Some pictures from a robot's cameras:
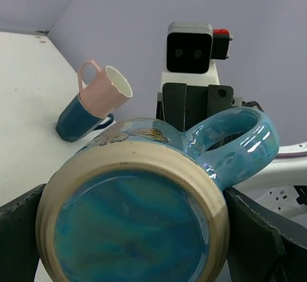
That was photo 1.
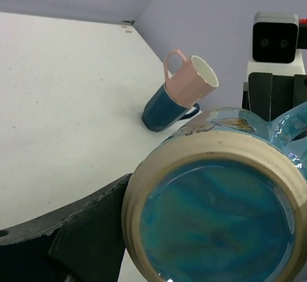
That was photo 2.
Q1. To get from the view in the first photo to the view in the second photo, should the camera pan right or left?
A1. left

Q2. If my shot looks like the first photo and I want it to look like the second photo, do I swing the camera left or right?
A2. left

